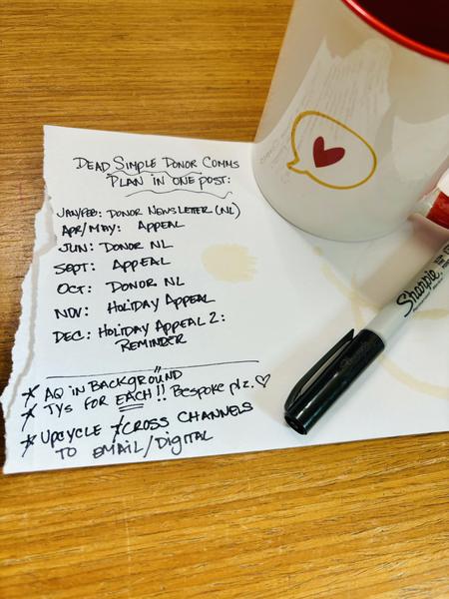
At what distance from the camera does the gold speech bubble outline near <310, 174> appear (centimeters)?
Looks like 35.6 cm.

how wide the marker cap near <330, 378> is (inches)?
Maybe 0.6 in.

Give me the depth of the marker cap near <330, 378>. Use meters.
Somewhere near 0.341 m.

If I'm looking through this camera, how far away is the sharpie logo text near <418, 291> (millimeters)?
Looks like 372 mm.

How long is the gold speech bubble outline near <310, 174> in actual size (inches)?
Around 1.6 in long.

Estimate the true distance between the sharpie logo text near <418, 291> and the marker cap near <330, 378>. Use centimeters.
I get 6.4 cm.

